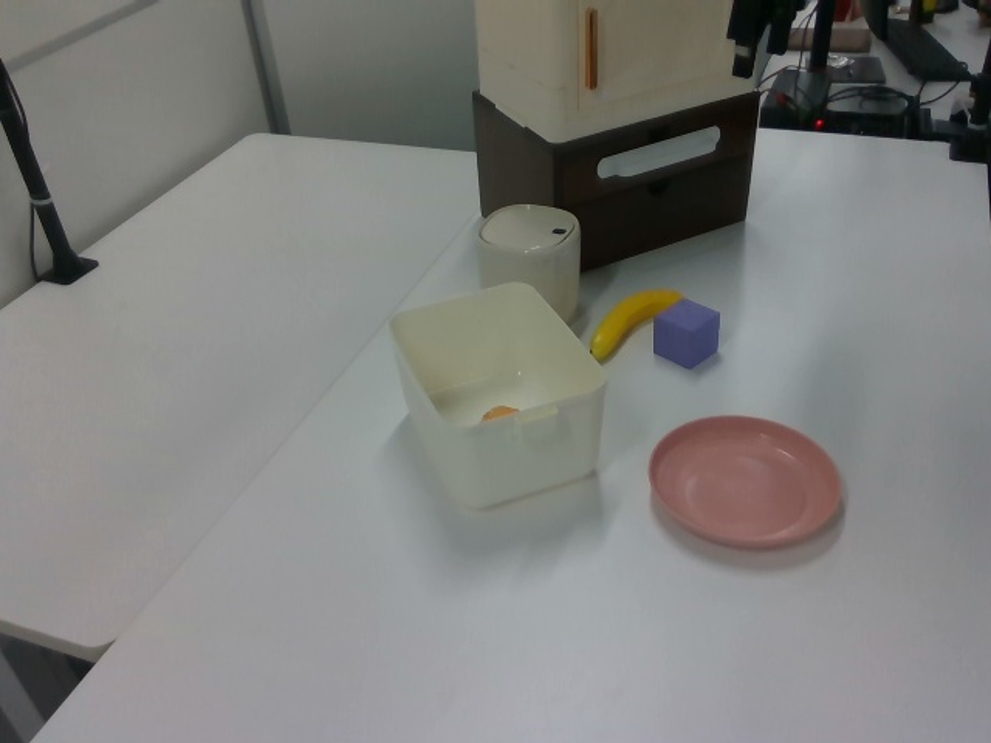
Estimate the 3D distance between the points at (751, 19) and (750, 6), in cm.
1.2
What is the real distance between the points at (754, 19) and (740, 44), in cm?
3.3
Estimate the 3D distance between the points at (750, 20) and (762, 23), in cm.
3.0
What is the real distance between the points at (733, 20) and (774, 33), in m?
0.12
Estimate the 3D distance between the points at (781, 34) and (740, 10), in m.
0.13
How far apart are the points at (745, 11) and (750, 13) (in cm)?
0.5
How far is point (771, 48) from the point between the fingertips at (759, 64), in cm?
4.3
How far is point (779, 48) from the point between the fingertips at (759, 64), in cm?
4.3
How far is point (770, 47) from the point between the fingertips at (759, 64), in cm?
4.4
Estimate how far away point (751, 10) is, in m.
0.97
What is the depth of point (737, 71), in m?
1.03
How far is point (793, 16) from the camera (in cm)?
106.8
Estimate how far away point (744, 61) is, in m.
1.02
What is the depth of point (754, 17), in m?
0.98
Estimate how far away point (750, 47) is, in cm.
101.5
